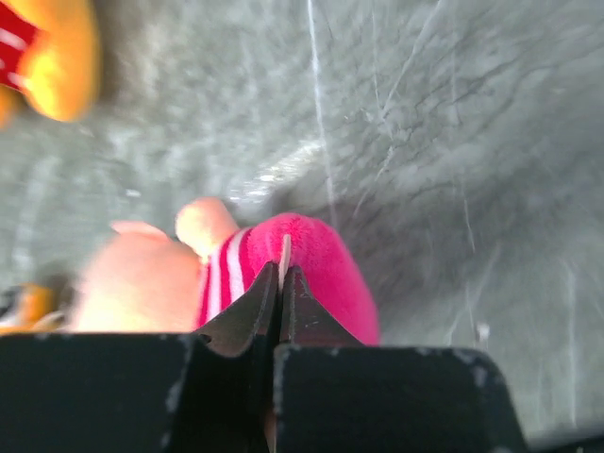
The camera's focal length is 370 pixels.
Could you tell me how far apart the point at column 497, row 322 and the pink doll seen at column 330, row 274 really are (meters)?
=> 0.125 meters
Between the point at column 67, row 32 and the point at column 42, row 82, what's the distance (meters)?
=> 0.032 meters
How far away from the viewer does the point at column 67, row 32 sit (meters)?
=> 0.211 meters
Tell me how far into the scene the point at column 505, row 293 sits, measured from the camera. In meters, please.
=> 0.211 meters
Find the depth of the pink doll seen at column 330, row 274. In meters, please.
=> 0.153 meters
